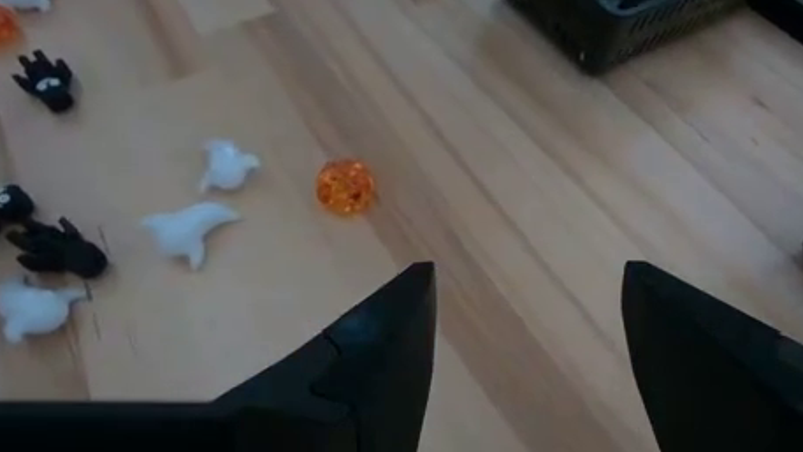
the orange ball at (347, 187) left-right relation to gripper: left
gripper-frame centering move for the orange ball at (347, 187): left by 64 mm / down by 30 mm
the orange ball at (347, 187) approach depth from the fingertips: 128 mm
